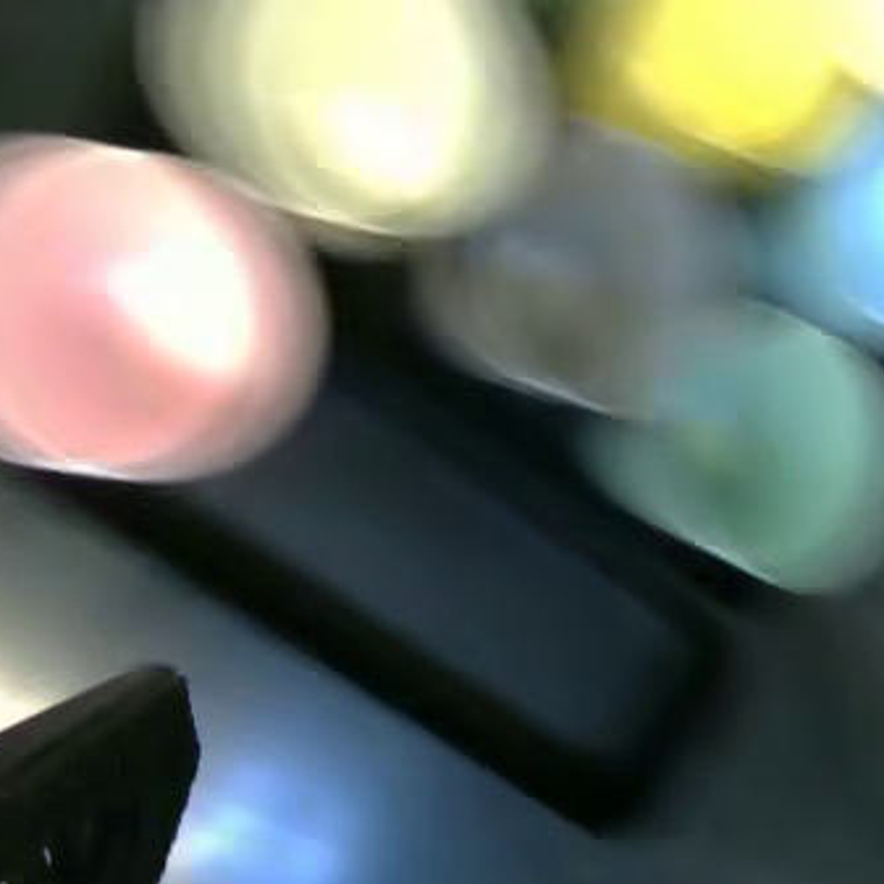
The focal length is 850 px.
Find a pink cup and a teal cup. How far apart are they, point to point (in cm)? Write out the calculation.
Pink cup: pixel (98, 300), depth ≈ 19.4 cm
Teal cup: pixel (764, 449), depth ≈ 25.6 cm
Gap in the image plane ≈ 17.1 cm
Depth gap = 25.6 − 19.4 = 6.2 cm
Total distance = √(gap in the image plane² + depth gap²) = √(17.1² + 6.2²) = 18.2 cm
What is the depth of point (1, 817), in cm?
6.9
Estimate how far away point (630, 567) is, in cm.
32.5
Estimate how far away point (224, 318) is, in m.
0.204
